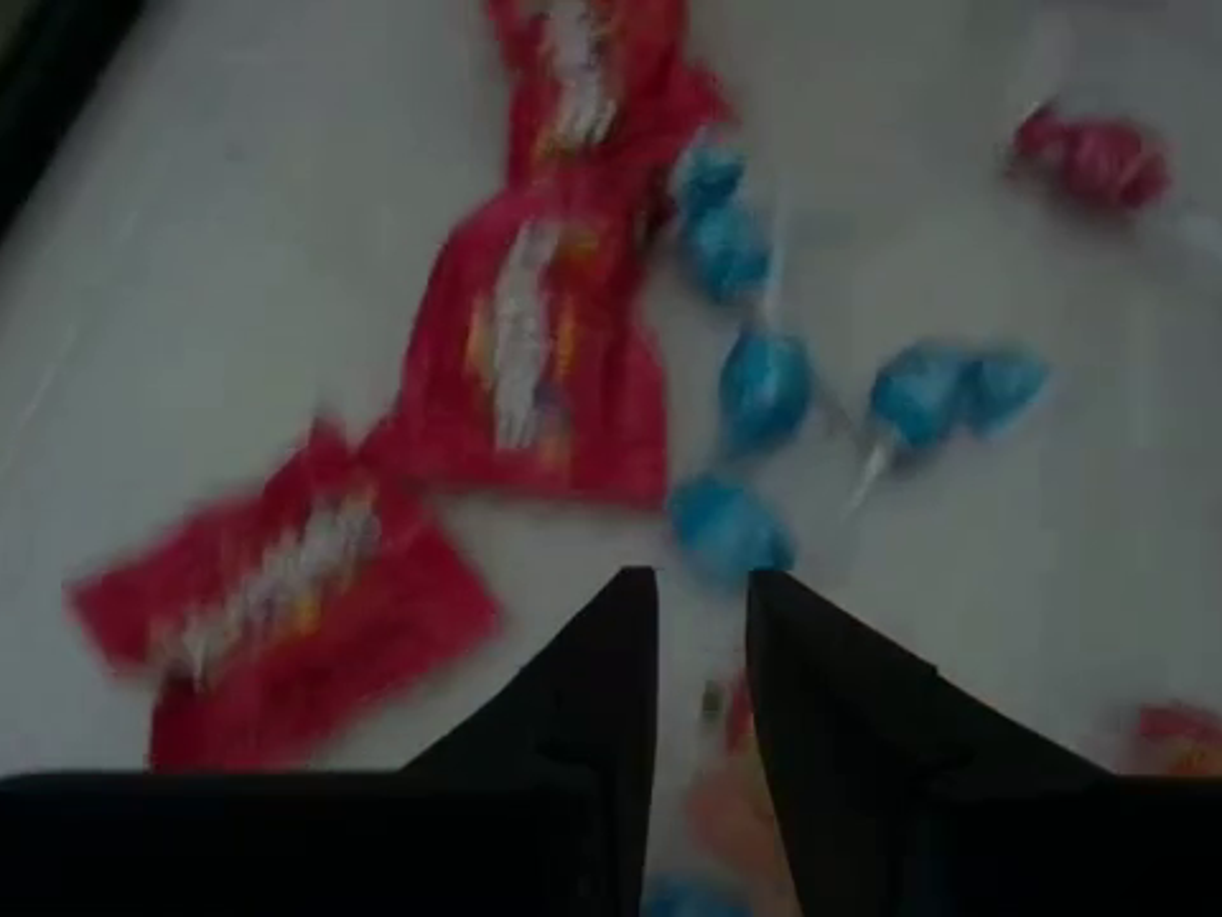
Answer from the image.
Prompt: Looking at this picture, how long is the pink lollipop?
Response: 3.7 cm

